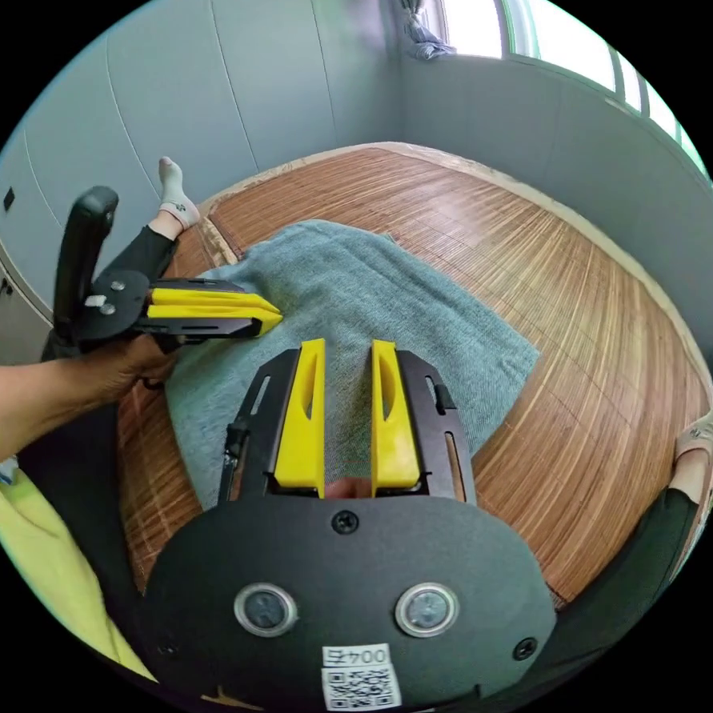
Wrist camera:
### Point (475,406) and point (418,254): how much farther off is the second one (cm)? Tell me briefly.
Approximately 17.1 cm.

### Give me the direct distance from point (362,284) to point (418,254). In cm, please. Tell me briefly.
Around 14.5 cm.

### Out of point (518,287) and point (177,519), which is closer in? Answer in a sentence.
Point (177,519) is nearer the lens.

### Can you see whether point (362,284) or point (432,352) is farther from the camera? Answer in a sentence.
Point (362,284) is the farther one.

